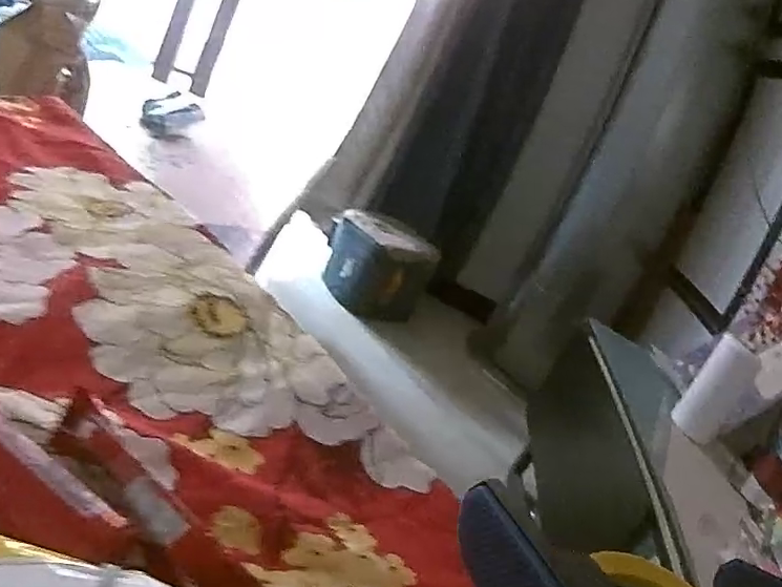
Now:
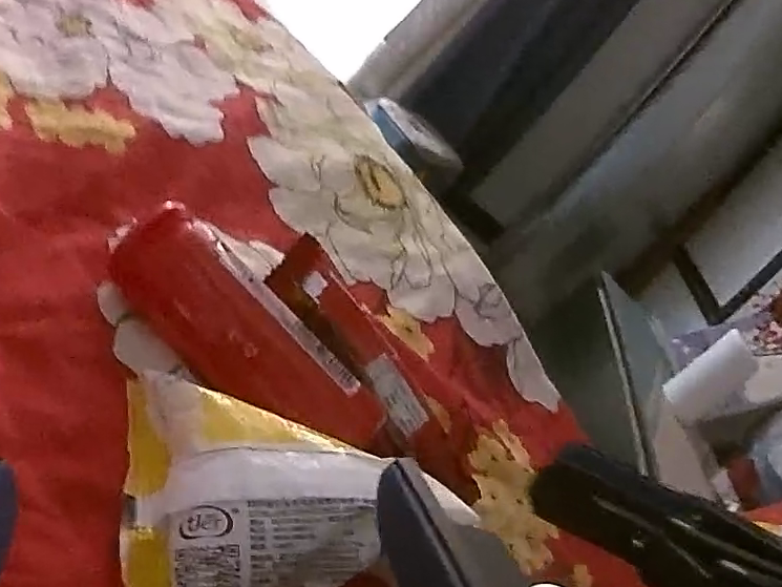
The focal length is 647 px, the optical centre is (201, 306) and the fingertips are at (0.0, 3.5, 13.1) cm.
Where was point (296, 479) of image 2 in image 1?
out of view
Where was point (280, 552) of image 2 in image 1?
out of view
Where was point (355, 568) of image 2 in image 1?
out of view
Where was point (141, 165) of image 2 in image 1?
out of view
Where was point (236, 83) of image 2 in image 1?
[76, 256]
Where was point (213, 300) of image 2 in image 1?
out of view
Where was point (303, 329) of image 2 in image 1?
[57, 468]
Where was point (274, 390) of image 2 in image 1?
[18, 518]
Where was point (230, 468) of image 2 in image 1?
out of view
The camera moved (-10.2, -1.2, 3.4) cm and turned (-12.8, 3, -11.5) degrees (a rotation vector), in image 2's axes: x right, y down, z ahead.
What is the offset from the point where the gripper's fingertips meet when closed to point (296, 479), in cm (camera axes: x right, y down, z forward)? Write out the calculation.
Match in image 1: out of view, so can't triangulate
Estimated depth ≈ 14.7 cm
Right of the camera = (x - centre x) · depth / focal length = (296 - 201) · 14.7 / 647 = 2.2 cm
Down from the camera = (y - centre y) · depth / focal length = (479 - 306) · 14.7 / 647 = 3.9 cm
Offset = (right, down, depth) - fingertips = (2.2, 3.9, 14.7) - (0.0, 3.5, 13.1) = (2.2, 0.4, 1.6) cm
Between the fingers? maybe
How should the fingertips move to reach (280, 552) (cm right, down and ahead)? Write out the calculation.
Match in image 1: out of view, so can't triangulate
Estimated depth ≈ 13.9 cm
Right of the camera ≈ 1.8 cm
Down from the camera ≈ 5.6 cm
Offset = (right, down, depth) - fingertips = (1.8, 5.6, 13.9) - (0.0, 3.5, 13.1) = (1.8, 2.1, 0.8) cm
Between the fingers? no
